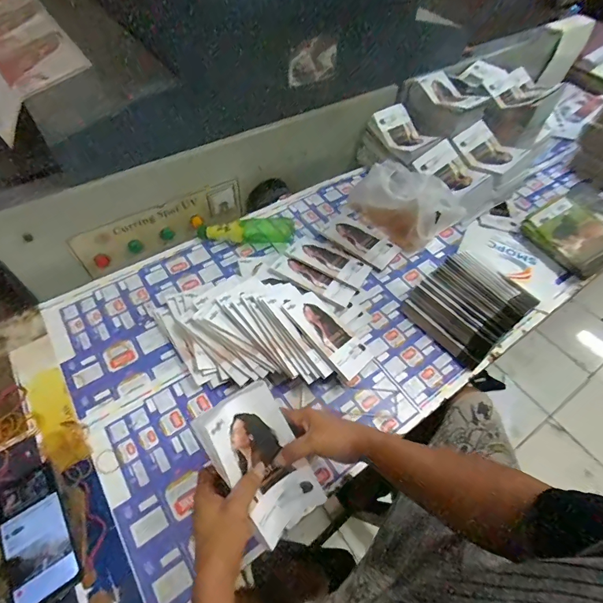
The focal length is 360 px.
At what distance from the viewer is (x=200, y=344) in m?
0.647

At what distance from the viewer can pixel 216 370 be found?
62.7 centimetres

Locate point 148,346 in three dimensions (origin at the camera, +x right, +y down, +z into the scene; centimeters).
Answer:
(-28.8, 8.5, 67.1)

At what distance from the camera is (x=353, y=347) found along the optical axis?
66.1 centimetres

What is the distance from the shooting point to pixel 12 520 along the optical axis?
461 millimetres

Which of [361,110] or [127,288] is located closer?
[127,288]

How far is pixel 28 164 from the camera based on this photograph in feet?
2.324

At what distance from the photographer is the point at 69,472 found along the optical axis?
1.764 ft

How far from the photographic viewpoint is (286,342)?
62.8 cm

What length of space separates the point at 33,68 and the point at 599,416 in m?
1.969

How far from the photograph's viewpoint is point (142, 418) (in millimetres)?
598

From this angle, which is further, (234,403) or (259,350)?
(259,350)

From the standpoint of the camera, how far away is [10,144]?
28.44 inches

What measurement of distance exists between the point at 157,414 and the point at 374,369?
1.279ft

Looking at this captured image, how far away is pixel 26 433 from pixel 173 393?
0.230m

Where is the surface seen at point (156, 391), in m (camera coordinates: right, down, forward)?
(-0.253, 0.158, 0.623)

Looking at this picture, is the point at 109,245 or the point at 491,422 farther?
the point at 109,245

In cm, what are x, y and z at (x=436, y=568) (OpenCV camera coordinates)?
(16.5, 32.5, 43.5)

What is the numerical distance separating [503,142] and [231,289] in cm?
95.5

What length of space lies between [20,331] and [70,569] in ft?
1.477

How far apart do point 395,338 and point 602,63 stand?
5.793 ft

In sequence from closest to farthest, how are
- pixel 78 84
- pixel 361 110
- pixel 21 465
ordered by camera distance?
pixel 21 465
pixel 78 84
pixel 361 110

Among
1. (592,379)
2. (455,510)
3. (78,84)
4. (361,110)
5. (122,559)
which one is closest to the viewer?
(455,510)
